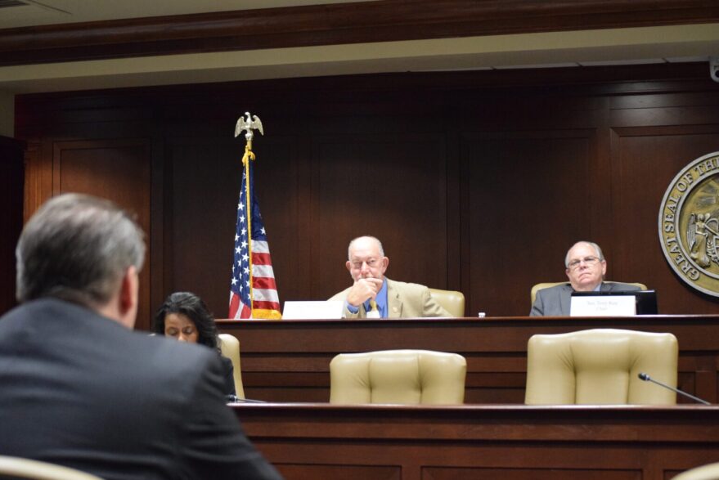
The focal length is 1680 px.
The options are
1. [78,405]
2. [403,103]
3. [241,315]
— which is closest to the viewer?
[78,405]

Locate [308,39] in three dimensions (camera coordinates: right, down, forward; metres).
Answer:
(-0.36, -1.44, 12.08)

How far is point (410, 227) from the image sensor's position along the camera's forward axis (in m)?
13.1

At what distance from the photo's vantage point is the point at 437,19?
11521mm

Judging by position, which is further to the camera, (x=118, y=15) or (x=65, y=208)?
(x=118, y=15)

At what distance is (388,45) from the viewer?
12038 millimetres

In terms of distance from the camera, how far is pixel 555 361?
23.1 feet

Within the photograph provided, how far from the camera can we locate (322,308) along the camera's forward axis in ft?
30.2

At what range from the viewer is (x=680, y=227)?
12.4 m

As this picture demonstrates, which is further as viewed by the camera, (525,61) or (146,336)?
(525,61)

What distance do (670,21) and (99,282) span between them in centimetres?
925

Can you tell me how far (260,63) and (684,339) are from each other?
204 inches

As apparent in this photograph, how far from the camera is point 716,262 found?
40.2 feet

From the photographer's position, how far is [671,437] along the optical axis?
4787 millimetres

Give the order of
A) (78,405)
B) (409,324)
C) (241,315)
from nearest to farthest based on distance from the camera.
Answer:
(78,405) < (409,324) < (241,315)

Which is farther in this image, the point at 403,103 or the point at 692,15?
the point at 403,103

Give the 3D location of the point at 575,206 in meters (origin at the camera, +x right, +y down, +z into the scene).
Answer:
(1.63, -0.25, 12.70)

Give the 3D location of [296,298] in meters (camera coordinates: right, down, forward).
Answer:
(-0.50, 0.46, 13.29)

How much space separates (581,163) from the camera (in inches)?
500

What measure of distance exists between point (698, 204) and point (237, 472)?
34.3ft

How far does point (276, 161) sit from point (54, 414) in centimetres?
1130

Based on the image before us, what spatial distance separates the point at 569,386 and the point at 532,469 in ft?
7.32

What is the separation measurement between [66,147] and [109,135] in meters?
0.43
